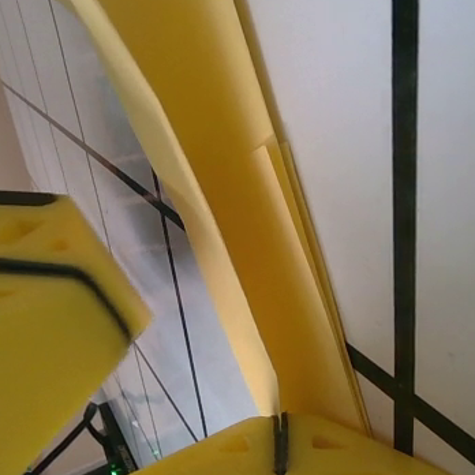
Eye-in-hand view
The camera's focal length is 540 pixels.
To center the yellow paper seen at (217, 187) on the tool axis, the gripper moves 1.1cm to the left and 4.1cm up.
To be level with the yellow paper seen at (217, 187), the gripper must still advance 1.7cm.
